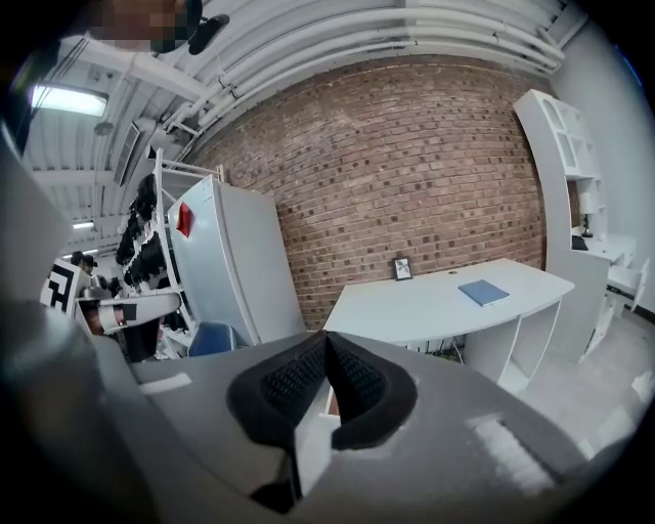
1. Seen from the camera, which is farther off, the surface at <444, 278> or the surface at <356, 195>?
The surface at <356, 195>
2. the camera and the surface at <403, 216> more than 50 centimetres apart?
Yes
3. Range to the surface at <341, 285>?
109.1 centimetres
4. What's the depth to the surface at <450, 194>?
78.6 centimetres
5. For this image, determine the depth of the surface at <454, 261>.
85.3 centimetres
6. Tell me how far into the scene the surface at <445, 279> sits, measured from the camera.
74.6 centimetres
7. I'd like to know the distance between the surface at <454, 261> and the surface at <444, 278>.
21.3 centimetres
